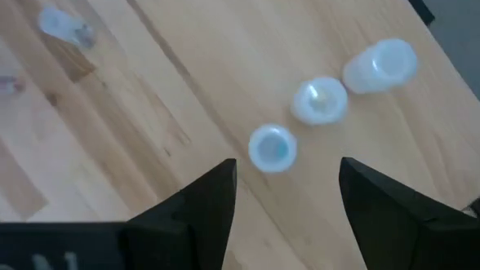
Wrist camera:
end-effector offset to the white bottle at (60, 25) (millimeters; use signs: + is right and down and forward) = (-255, -57, +243)
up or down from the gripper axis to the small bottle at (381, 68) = up
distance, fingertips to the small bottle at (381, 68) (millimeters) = 123
